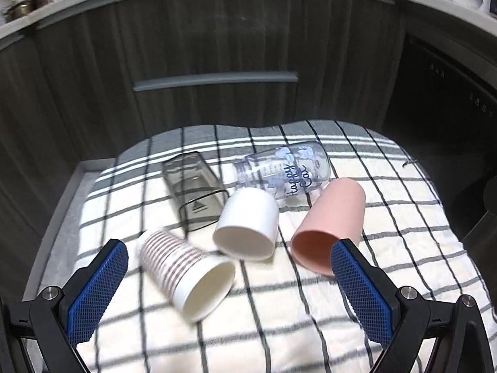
Could you work out the distance between the white cup at [246, 229] and the checked cloth at [272, 340]? Report lengths in centimeters. No need to be exact. Roughly 12 cm.
How far should the jaws open to grab the white cup at [246, 229]? Report lengths in centimeters. No need to be exact. Roughly 6 cm.
How far does the camera sit from the smooth pink cup at [326, 226]? Report lengths in centimeters. No need to be exact. Roughly 22 cm.
